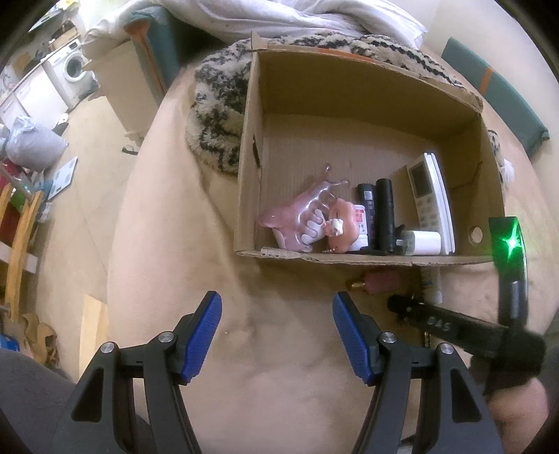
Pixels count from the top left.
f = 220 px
Need depth of pixel column 254, row 303 from the camera. (Unit: centimetres) Roughly is fine. Use a full sentence. -> Measured from the camera, pixel column 254, row 303 is 20 centimetres away.
Can you tell how far pixel column 403, row 79 is from the camera (centimetres)? Roughly is fine. Use a full sentence. -> Looking through the camera, pixel column 403, row 79 is about 15 centimetres away.
Say whether pixel column 418, row 150 is located less than 50 centimetres from the camera that shot this. -> yes
does the camera sit more than 10 centimetres from pixel column 457, row 296 -> yes
